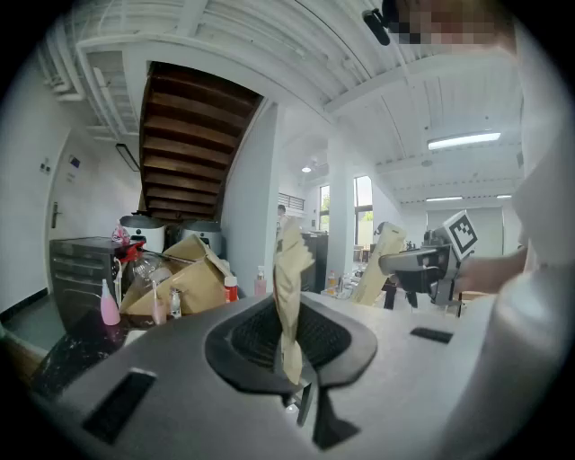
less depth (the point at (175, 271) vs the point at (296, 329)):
The point at (296, 329)
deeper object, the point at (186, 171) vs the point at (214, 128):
The point at (186, 171)
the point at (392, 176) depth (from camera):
9.8 ft
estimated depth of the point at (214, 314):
0.2 ft
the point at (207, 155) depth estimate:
5.1 ft
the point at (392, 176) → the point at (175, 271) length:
15.1 ft
